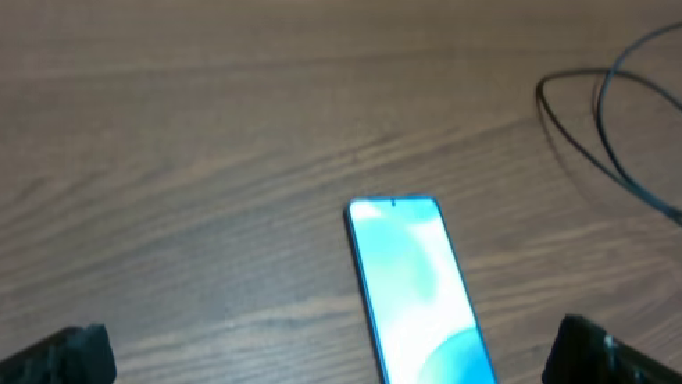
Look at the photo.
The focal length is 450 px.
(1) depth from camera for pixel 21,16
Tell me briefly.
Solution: That's 0.342m.
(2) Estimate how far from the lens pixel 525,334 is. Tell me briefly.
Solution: It's roughly 0.329m from the lens.
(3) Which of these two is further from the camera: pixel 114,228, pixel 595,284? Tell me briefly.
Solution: Pixel 595,284 is further away.
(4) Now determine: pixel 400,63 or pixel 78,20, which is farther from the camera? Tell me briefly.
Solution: Pixel 400,63 is the farther one.
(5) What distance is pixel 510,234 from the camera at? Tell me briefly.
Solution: The camera is 0.372m from pixel 510,234.
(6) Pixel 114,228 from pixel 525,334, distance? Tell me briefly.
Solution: 0.292m
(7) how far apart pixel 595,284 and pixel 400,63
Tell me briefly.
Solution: Best guess: 0.256m.
